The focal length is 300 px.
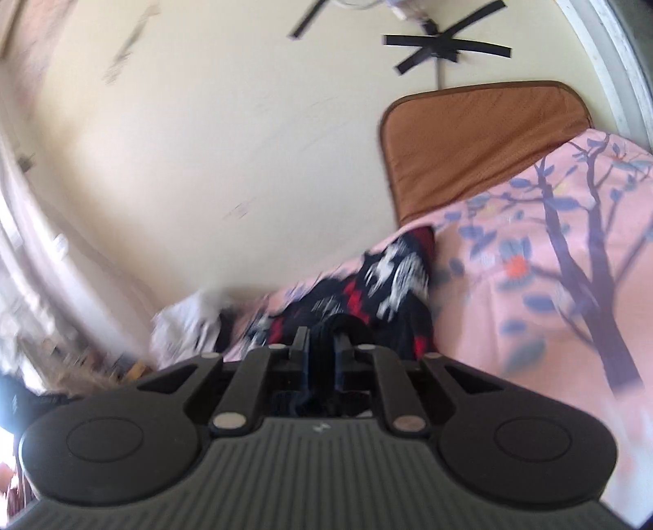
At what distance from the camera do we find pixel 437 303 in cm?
28.2

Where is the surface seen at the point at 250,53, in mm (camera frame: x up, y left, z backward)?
(363, 132, -422)

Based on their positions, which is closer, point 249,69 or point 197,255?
point 249,69

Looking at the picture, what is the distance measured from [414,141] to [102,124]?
78.8 cm

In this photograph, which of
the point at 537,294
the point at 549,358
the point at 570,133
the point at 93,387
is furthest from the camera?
the point at 93,387

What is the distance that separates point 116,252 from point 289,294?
61.3cm

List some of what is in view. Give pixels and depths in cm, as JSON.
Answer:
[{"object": "brown cushion", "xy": [478, 143], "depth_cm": 35.1}]

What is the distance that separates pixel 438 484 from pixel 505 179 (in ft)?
1.362

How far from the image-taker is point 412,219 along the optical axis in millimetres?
457

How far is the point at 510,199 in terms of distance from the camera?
13.30 inches

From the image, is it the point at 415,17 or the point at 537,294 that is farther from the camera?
the point at 415,17

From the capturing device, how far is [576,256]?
181 mm

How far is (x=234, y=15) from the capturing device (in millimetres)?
390

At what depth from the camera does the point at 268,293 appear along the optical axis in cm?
68.2

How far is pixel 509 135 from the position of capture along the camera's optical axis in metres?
0.326

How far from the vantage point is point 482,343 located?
201mm

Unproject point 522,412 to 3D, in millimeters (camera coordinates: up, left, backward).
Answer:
(-34, -45, -53)

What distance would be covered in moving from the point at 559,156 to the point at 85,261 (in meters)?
1.162
